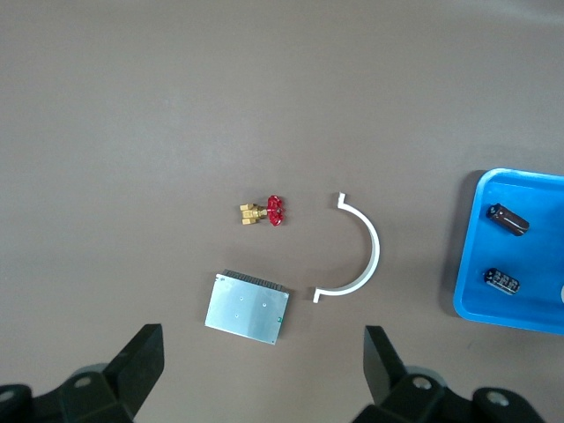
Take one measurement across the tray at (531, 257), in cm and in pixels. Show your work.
Actual size ≈ 26.2 cm
Edge pixels: (507, 325), (529, 172)
Size in pixels = sqrt((529 - 507)^2 + (325 - 172)^2) = 155 px
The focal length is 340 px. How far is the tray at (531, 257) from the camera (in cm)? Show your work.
Depth = focal length * actual size / size in pixels = 340 * 26.2 / 155 = 57.5 cm
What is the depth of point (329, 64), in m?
0.58
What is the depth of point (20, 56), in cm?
60.6
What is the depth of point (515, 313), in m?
0.60
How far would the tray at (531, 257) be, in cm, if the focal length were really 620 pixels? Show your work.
Depth = focal length * actual size / size in pixels = 620 * 26.2 / 155 = 104.8 cm
